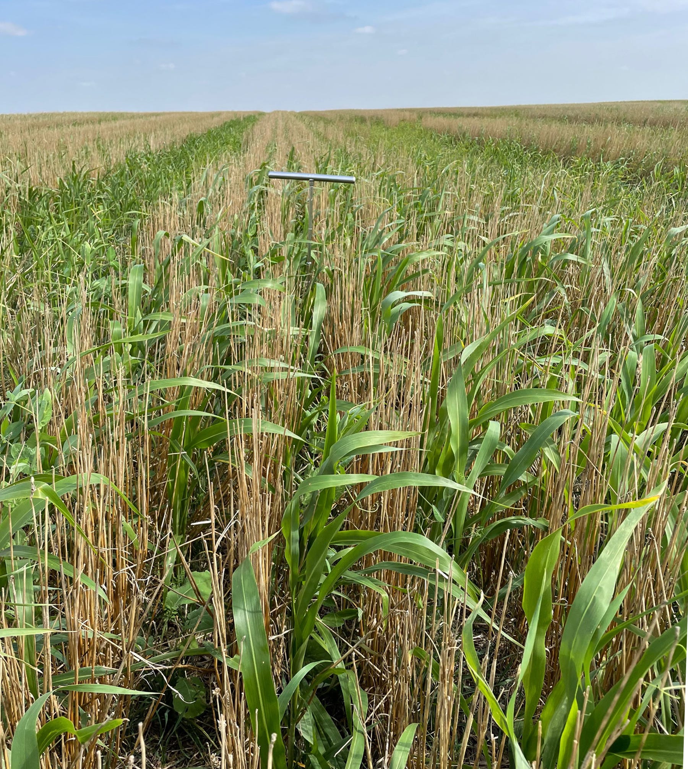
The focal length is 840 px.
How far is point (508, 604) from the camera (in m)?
2.251
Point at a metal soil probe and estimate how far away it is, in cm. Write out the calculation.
Location: (310, 185)
Edge pixels: (307, 174), (310, 261)
Apparent size = √((310 − 307)² + (261 − 174)²) = 87 px
Actual size ≈ 33.1 cm
Distance = focal length × actual size / apparent size = 840 × 33.1 / 87 = 319.6 cm
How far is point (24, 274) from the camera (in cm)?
372.9
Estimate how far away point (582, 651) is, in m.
1.680
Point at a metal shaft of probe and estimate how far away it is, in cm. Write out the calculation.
Location: (310, 216)
Edge pixels: (309, 264), (310, 179)
Apparent size = √((310 − 309)² + (264 − 179)²) = 85 px
Actual size ≈ 33.8 cm
Distance = focal length × actual size / apparent size = 840 × 33.8 / 85 = 334.0 cm
